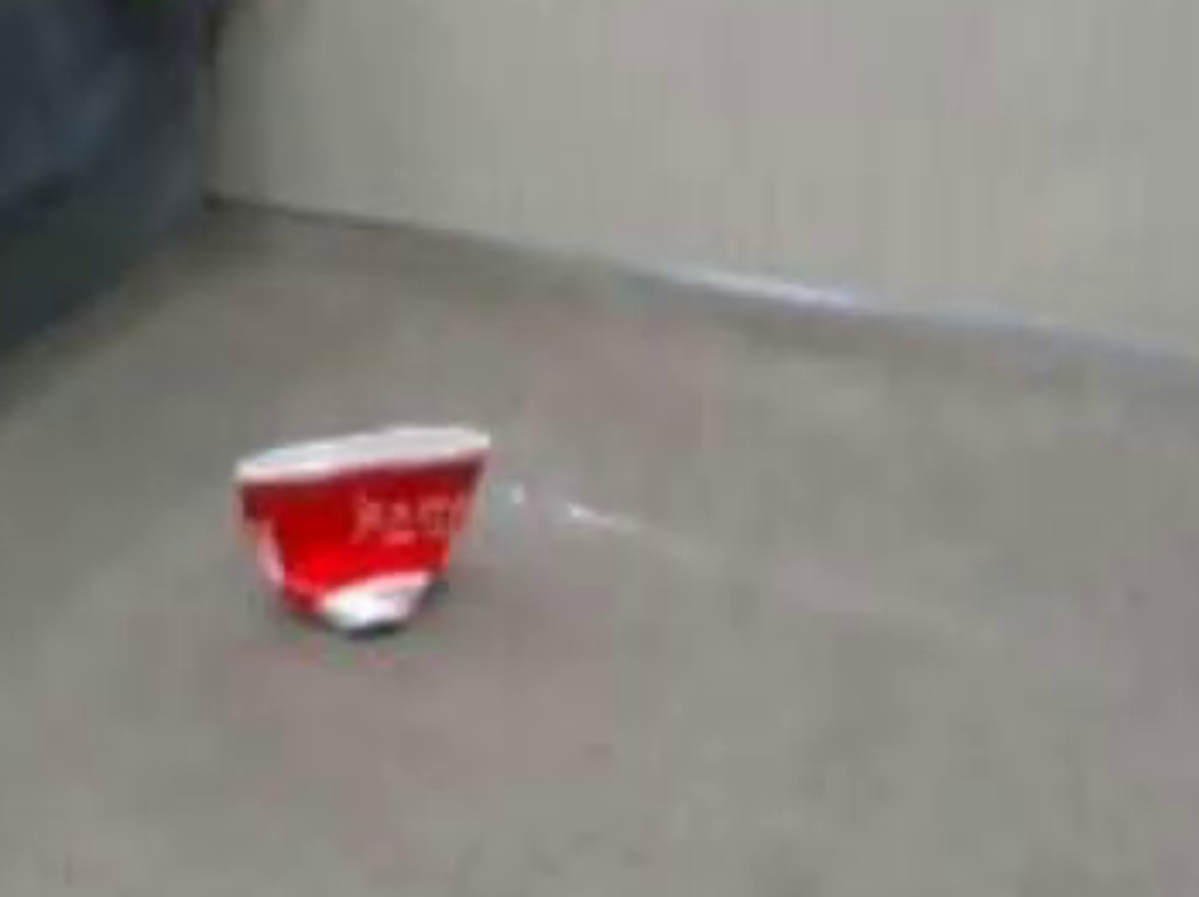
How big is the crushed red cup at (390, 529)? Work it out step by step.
Physical size ≈ 13.3 cm
Edge pixels: (259, 551), (468, 516)
Size in pixels = √((468 - 259)² + (551 - 516)²) = 212 px
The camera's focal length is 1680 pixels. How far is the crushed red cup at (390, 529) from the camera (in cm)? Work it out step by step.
Distance from the camera = focal length · physical size / size in pixels = 1680 · 13.3 / 212 = 105.4 cm
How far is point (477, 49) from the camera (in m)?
1.58
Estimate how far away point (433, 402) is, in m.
1.32
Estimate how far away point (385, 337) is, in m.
1.43
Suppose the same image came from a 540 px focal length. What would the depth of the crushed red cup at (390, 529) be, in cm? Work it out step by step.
Distance from the camera = focal length · physical size / size in pixels = 540 · 13.3 / 212 = 33.9 cm
